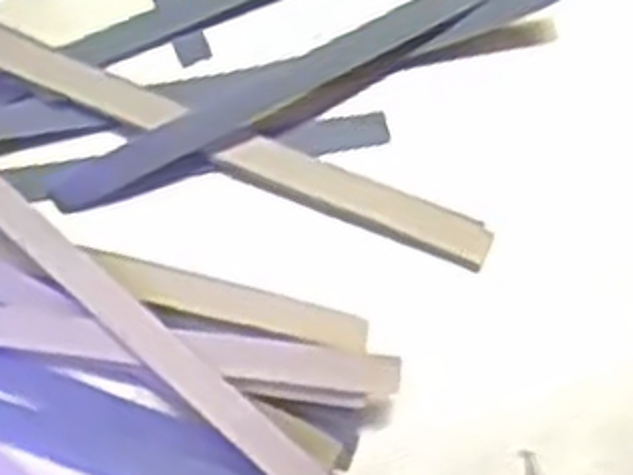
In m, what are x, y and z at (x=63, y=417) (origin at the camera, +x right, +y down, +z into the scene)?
(-0.056, 0.040, 0.298)

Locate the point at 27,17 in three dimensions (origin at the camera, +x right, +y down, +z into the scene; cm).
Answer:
(-6.9, -5.3, 32.2)

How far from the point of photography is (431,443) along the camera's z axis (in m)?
0.304

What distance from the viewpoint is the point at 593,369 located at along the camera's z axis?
0.312m

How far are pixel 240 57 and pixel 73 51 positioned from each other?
40 mm

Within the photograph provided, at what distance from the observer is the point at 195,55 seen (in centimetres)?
32.7

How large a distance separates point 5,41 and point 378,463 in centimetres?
12.9

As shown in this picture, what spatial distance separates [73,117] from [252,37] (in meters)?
0.049

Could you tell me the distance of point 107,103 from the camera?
0.313 m

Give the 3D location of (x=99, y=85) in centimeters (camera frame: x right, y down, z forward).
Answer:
(-5.1, -3.5, 31.4)

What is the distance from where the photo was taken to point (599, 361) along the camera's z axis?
313mm

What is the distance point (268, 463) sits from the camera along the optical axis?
0.943 ft

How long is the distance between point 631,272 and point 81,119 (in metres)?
0.132

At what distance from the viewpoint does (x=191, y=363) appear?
0.960ft

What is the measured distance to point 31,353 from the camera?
0.299m

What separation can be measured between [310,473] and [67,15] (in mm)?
124

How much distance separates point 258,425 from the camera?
0.289m

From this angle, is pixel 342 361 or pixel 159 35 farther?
pixel 159 35

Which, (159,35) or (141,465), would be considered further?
(159,35)
